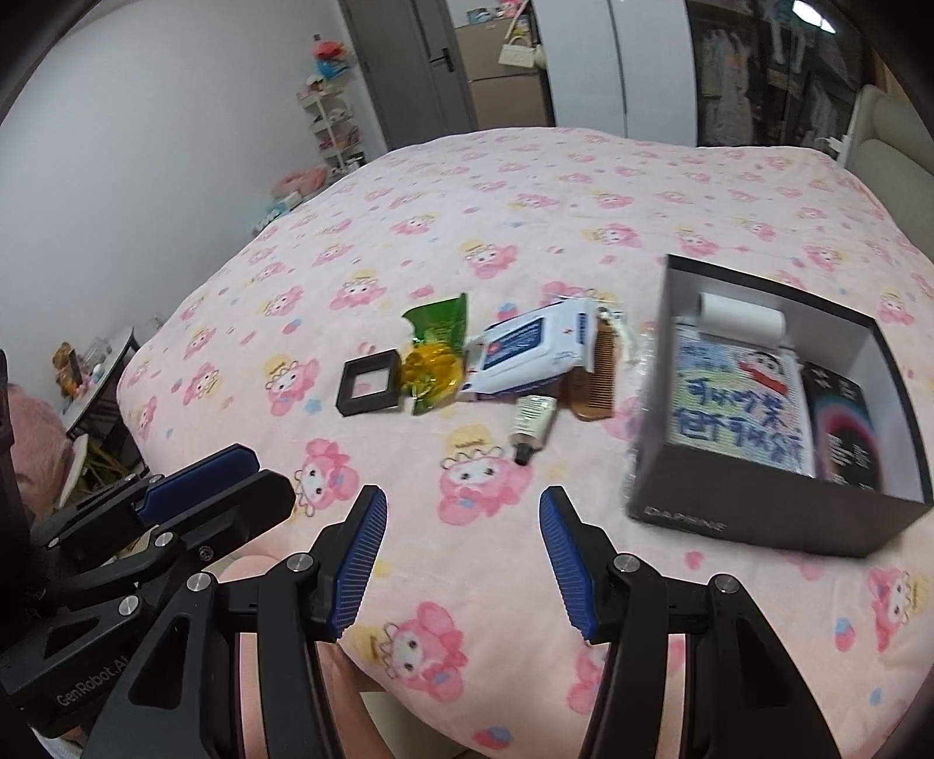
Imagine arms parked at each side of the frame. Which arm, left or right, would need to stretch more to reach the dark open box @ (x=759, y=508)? left
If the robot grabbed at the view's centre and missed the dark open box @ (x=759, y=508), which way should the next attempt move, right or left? right
